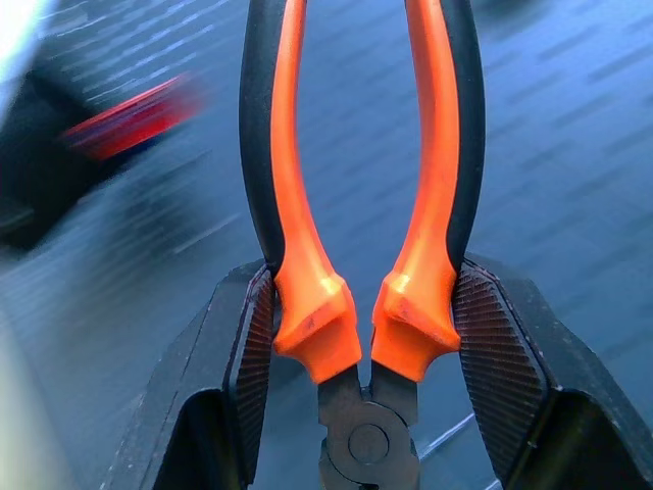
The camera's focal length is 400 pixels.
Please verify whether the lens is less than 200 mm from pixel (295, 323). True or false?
true
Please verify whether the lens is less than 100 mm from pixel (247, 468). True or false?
true
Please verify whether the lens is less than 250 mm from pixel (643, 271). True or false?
true
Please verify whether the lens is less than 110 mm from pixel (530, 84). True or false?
false
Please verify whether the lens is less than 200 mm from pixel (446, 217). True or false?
true
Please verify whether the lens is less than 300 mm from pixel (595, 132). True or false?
true
